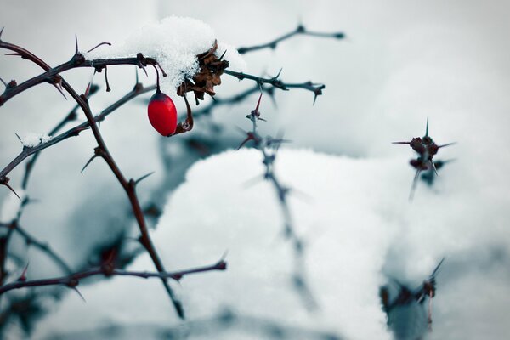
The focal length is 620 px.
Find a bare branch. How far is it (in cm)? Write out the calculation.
Position in the image: (288, 36)
Edges: (237, 49), (342, 33)
Size in the image = sqrt((342 - 237)^2 + (49 - 33)^2) = 106 px
Actual size ≈ 3.1 cm
Distance = focal length * actual size / size in the image = 620 * 3.1 / 106 = 18.1 cm
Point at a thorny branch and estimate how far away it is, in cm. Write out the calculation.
Position in the image: (282, 198)
Edges: (260, 94), (311, 308)
Size in the image = sqrt((311 - 260)^2 + (308 - 94)^2) = 220 px
Actual size ≈ 5.5 cm
Distance = focal length * actual size / size in the image = 620 * 5.5 / 220 = 15.5 cm
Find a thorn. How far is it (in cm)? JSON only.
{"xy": [414, 184], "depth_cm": 16.3}
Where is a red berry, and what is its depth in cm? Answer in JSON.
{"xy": [162, 114], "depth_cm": 12.8}
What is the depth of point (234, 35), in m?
0.184
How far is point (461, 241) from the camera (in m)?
0.160
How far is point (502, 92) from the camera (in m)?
0.179
